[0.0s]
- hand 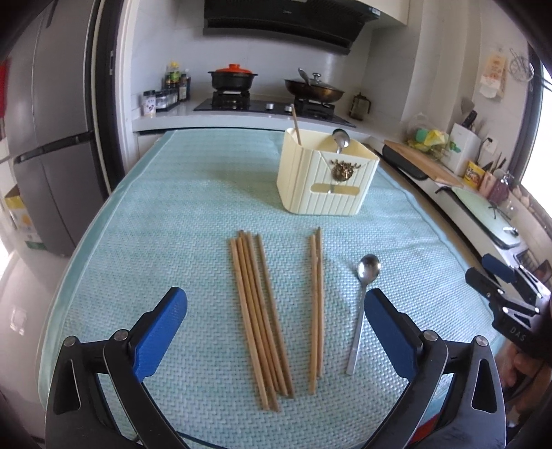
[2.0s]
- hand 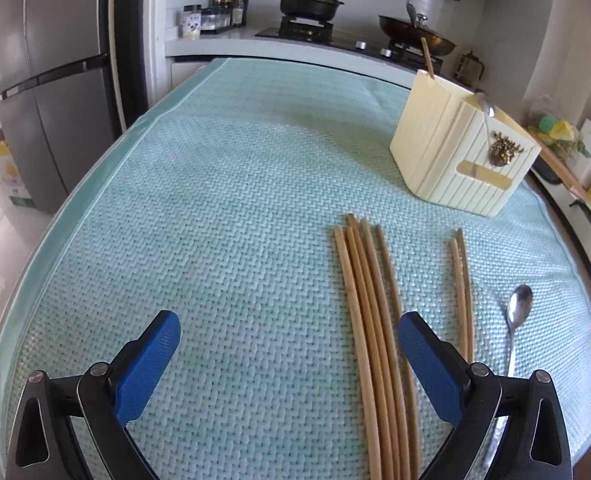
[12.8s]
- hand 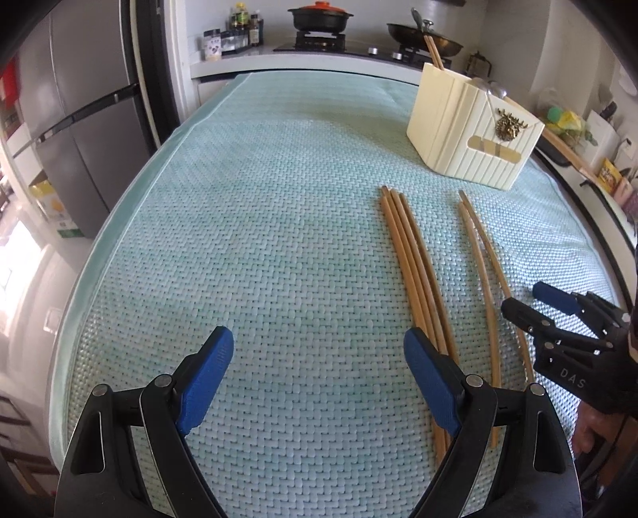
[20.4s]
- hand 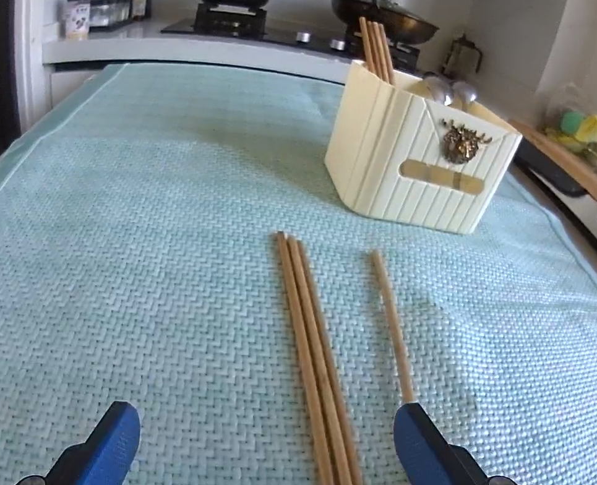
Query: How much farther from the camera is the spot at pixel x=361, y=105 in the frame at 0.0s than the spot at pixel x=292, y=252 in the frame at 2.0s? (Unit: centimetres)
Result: 92.7 cm
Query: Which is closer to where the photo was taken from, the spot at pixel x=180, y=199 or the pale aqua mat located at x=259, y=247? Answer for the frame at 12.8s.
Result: The pale aqua mat located at x=259, y=247
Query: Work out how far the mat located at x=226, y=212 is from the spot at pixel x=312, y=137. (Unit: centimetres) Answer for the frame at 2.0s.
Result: Approx. 17.0 cm
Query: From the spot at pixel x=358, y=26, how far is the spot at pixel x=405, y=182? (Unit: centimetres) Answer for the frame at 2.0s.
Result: Approx. 111.2 cm
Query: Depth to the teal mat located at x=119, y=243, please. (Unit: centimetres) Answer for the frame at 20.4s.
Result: Approx. 25.2 cm
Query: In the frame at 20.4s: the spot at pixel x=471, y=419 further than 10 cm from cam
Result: Yes
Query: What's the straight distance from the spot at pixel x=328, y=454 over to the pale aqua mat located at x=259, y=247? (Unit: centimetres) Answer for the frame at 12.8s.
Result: Approx. 14.8 cm
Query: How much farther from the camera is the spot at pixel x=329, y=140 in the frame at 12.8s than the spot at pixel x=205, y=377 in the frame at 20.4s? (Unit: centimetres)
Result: 10.3 cm
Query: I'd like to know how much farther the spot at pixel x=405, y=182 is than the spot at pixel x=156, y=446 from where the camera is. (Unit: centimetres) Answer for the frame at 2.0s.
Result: Approx. 19.1 cm
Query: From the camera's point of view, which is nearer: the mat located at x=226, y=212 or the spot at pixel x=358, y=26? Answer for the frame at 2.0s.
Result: The mat located at x=226, y=212
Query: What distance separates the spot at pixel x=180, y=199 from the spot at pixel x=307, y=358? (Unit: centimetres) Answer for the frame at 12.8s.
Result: Approx. 19.2 cm
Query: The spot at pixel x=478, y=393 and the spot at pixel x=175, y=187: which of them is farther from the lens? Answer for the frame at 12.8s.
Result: The spot at pixel x=175, y=187
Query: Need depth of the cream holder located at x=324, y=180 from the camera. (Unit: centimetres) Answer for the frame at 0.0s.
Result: Approx. 34.1 cm
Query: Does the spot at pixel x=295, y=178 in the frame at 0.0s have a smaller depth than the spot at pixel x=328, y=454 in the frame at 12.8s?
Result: No
